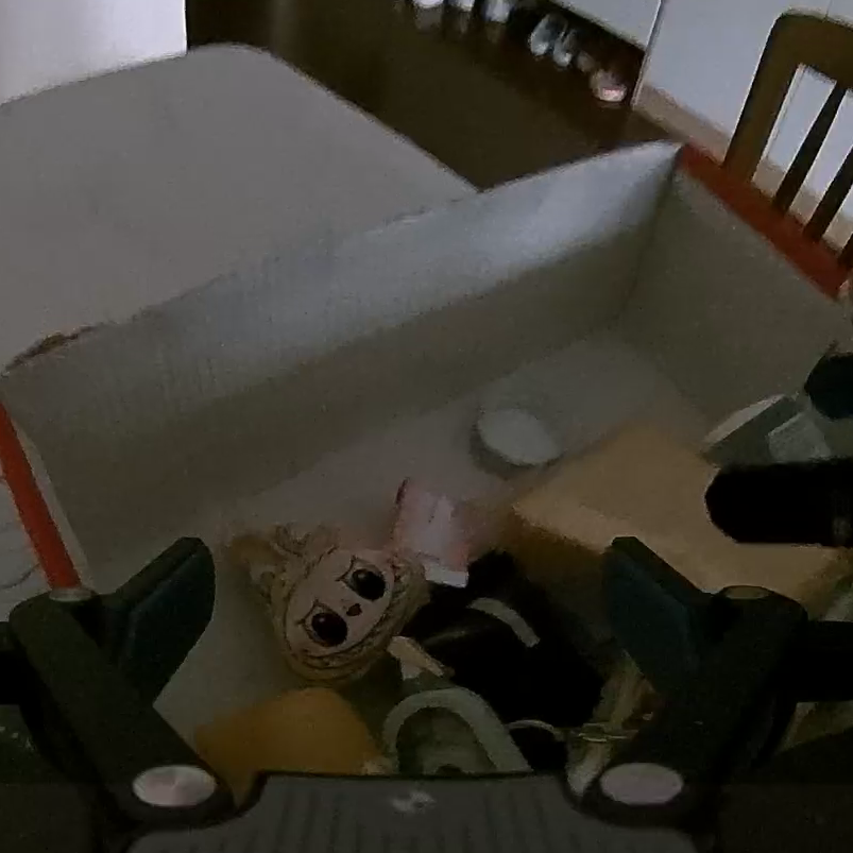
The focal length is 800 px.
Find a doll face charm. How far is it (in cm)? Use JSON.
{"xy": [339, 606], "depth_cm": 22.5}
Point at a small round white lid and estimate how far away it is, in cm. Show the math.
Location: (514, 439)
Edge pixels: (477, 437), (553, 437)
Apparent span = 553 − 477 = 76 px
True span ≈ 3.3 cm
Depth = focal length × true span / apparent span = 800 × 3.3 / 76 = 34.7 cm
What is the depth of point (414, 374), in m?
0.308
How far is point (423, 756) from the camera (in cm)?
21.1
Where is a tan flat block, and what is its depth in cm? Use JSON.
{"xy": [642, 505], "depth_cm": 24.7}
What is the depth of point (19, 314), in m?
0.344
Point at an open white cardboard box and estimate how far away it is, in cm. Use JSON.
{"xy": [334, 301], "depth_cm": 25.1}
